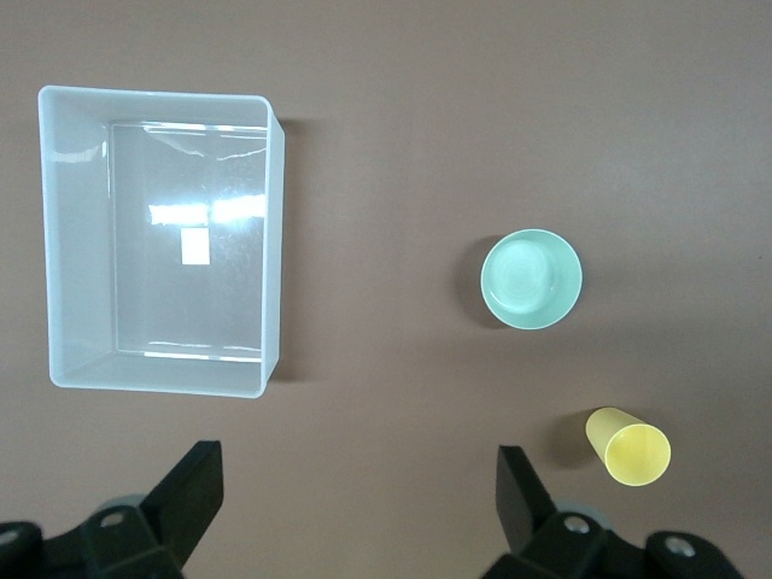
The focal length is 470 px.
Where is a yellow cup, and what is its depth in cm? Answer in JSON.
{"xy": [633, 449], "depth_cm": 58.5}
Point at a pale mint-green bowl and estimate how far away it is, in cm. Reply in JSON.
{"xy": [532, 270], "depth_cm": 59.6}
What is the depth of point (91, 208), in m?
0.562
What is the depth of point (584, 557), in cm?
9.4
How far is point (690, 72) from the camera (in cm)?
56.5
